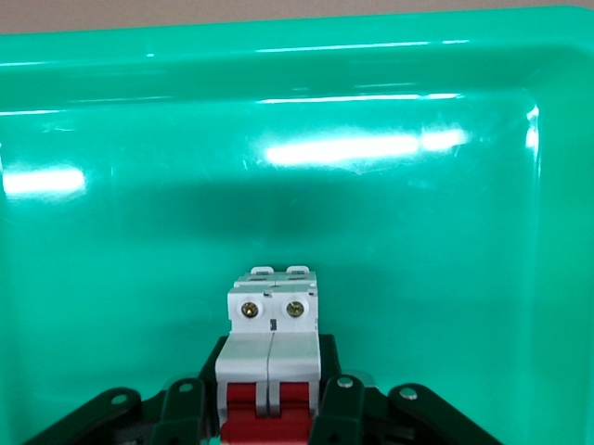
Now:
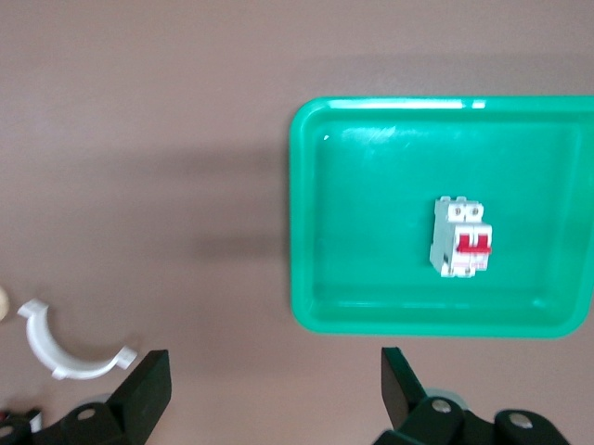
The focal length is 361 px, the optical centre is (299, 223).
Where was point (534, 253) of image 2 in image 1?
[471, 380]
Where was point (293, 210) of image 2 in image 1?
out of view
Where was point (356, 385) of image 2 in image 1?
out of view
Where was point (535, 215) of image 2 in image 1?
[463, 298]
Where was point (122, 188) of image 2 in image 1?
out of view
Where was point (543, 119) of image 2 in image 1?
[447, 82]
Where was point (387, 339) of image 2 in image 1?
out of view
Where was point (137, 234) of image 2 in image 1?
out of view
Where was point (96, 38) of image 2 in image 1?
out of view
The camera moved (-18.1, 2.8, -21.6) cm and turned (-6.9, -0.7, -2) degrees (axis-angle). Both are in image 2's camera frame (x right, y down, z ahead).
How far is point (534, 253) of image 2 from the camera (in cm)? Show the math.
Same point in image 1: (471, 380)
Lens distortion: small
Without the rotation = (471, 380) rotated by (6.9, 0.7, 2) degrees = (464, 337)
Disparity in y = 337 - 253 = 84 px
Pixels from centre = 337 - 223 = 114 px
Depth = (focal length · move down - pixels from centre · move ahead) / disparity = (361 · 2.8 - 114 · (-21.6)) / 84 = (1010.8 - (-2462.4)) / 84 = 3473.2 / 84 = 41.3 cm
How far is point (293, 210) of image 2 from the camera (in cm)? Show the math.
Same point in image 1: out of view, so can't triangulate
Depth by eye ≈ 38.9 cm
